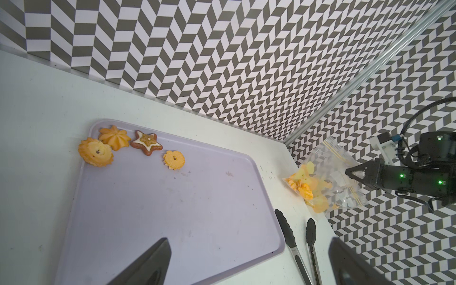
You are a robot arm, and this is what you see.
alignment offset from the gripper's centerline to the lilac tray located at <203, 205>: Left: 7.4 centimetres and down: 15.3 centimetres.
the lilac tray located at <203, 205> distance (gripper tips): 24.9 centimetres.
